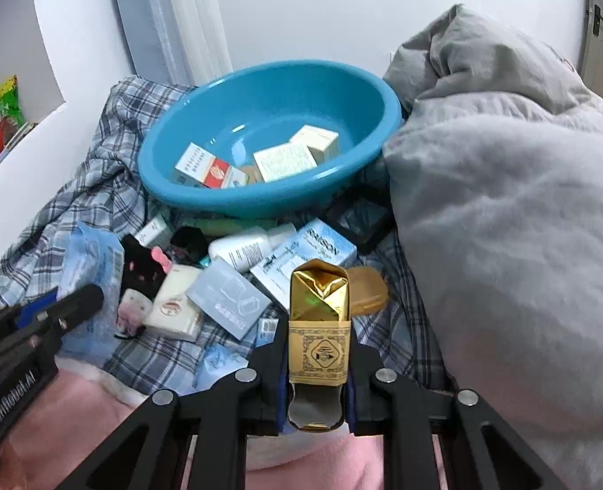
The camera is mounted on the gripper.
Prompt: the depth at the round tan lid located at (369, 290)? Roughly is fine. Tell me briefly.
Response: That's 21 cm.

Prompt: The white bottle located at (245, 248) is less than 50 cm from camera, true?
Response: Yep.

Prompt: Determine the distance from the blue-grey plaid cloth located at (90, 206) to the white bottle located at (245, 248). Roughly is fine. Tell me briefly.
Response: Around 25 cm, point to point.

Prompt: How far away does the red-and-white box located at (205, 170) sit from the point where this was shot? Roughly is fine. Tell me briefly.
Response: Estimated at 28 cm.

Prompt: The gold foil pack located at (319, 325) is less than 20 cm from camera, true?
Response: Yep.

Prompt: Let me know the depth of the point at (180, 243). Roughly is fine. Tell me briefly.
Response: Roughly 27 cm.

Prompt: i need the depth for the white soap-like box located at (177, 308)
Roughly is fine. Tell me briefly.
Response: The camera is 23 cm from the white soap-like box located at (177, 308).

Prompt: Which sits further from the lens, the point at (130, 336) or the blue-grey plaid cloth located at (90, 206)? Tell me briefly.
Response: Probably the blue-grey plaid cloth located at (90, 206).

